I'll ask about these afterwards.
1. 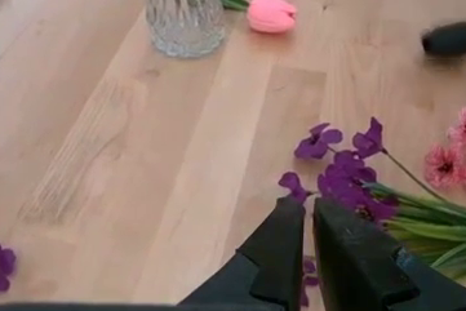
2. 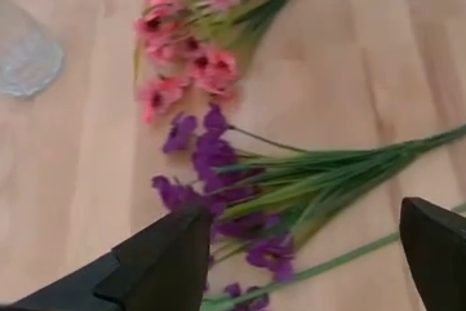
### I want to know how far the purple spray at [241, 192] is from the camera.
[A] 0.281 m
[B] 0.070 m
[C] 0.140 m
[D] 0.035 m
[A] 0.281 m

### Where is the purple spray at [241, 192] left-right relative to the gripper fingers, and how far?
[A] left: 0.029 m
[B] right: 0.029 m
[A] left: 0.029 m

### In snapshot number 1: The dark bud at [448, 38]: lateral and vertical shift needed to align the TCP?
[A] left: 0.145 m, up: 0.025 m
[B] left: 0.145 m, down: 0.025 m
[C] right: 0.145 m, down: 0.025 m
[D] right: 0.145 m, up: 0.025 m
[D] right: 0.145 m, up: 0.025 m

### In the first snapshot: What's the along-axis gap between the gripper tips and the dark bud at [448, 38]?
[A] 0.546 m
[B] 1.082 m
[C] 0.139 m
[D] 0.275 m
[D] 0.275 m

